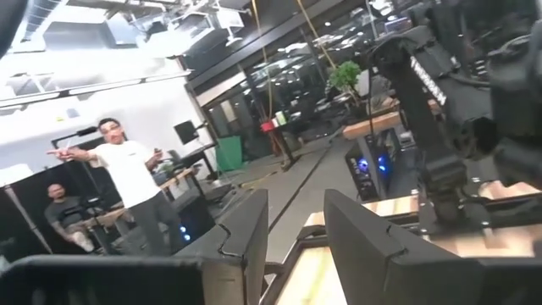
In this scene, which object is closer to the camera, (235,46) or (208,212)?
(208,212)

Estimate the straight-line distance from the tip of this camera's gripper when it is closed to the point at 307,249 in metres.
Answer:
0.674

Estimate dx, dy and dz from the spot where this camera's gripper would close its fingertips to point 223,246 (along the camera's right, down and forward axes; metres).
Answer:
(-0.021, 0.002, -0.047)

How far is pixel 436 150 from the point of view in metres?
0.527

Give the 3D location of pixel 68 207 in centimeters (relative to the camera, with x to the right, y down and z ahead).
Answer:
(-262.8, 67.8, 348.5)

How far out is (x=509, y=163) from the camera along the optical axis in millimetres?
274

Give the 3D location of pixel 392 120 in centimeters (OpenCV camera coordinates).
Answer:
(75.0, -21.6, 171.3)

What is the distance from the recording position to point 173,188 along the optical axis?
12.555ft

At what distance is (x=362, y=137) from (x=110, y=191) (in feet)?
10.071

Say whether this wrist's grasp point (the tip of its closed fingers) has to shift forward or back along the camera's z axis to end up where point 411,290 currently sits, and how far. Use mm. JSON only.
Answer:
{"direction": "back", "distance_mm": 57}

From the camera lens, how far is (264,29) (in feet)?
15.464

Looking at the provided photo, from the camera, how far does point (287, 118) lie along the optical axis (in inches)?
185.95

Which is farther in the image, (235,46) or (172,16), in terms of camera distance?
(235,46)

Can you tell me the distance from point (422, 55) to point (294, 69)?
455.0 centimetres

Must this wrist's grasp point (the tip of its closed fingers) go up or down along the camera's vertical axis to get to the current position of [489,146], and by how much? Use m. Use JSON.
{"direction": "up", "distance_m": 0.029}

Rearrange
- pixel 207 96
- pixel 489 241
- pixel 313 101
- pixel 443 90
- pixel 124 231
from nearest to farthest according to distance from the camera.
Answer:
pixel 443 90 → pixel 489 241 → pixel 124 231 → pixel 313 101 → pixel 207 96

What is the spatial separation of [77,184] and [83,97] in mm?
1298

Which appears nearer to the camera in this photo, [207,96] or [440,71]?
[440,71]

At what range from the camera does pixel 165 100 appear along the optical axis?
489.8 cm

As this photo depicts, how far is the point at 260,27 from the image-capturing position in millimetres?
4724

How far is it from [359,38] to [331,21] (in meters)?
0.519

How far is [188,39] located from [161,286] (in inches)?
199.72

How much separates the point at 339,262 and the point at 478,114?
1.007 feet

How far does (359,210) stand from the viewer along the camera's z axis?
84 millimetres

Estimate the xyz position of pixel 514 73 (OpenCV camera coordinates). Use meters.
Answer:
(0.219, -0.074, 0.245)

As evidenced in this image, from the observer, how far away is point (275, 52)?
4.788m

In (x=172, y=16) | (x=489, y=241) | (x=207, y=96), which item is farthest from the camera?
(x=207, y=96)
